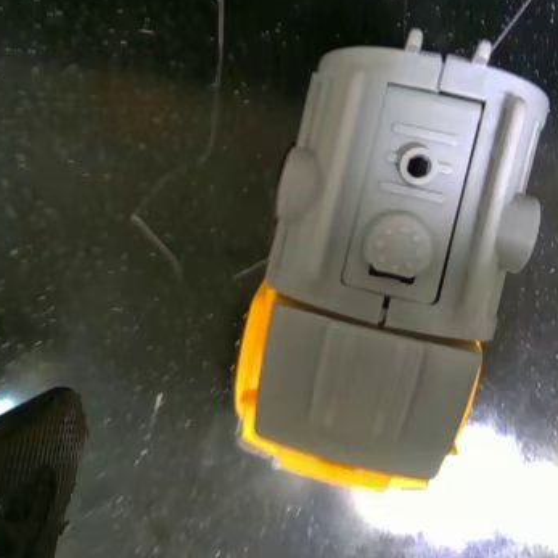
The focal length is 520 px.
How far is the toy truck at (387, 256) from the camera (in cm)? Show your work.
Real size ≈ 4.2 cm
Edge pixels: (275, 230), (501, 284)
Apparent size = √((501 − 275)² + (284 − 230)²) = 232 px
Depth = focal length × real size ÷ apparent size = 520 × 4.2 ÷ 232 = 9.4 cm
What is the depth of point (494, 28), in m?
0.156
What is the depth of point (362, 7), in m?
0.160
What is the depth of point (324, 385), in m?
0.095
